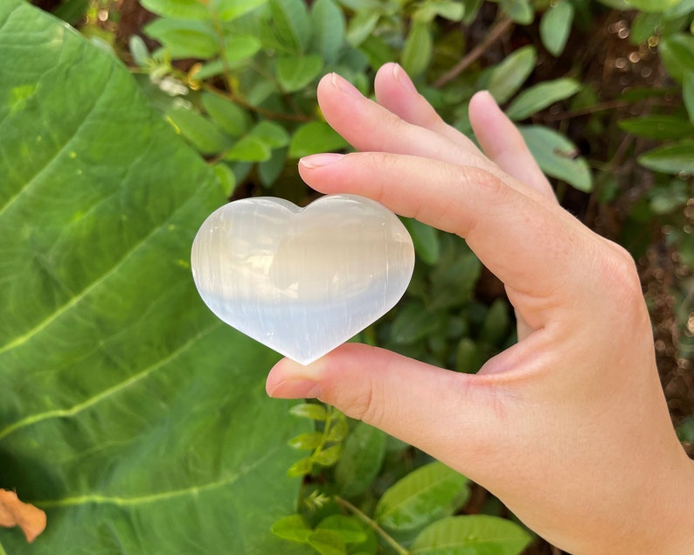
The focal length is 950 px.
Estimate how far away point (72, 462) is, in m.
0.31
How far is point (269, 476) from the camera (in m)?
0.31
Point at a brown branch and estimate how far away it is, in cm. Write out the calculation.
Pixel: (475, 52)
Opposite edges: (436, 87), (510, 20)
Apparent size = sqrt((510 - 436)^2 + (87 - 20)^2) = 100 px
Physical size: about 4.6 cm
Distance from the camera = focal length * physical size / apparent size = 950 * 4.6 / 100 = 43.7 cm
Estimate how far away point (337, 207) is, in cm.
25.3
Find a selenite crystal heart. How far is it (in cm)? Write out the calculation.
Pixel: (301, 270)
Opposite edges: (193, 274), (413, 267)
Apparent size = sqrt((413 - 193)^2 + (274 - 267)^2) = 220 px
Physical size: about 5.8 cm
Distance from the camera = focal length * physical size / apparent size = 950 * 5.8 / 220 = 25.0 cm
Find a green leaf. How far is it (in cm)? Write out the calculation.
Pixel: (421, 497)
Opposite edges: (375, 519), (466, 478)
Apparent size = sqrt((466 - 375)^2 + (519 - 478)^2) = 100 px
Physical size: about 3.5 cm
Distance from the camera = focal length * physical size / apparent size = 950 * 3.5 / 100 = 33.2 cm
